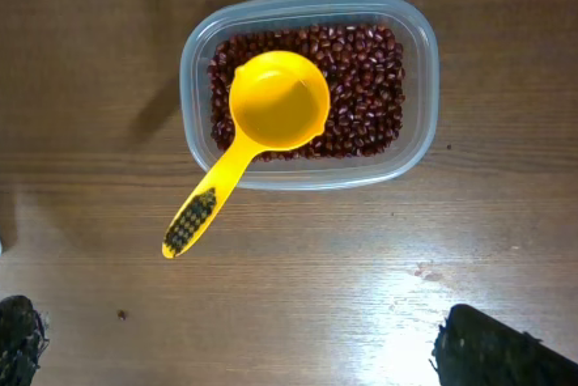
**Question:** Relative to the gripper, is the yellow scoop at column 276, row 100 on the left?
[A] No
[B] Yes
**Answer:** A

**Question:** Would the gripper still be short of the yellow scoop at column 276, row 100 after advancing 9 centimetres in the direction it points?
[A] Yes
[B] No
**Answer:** A

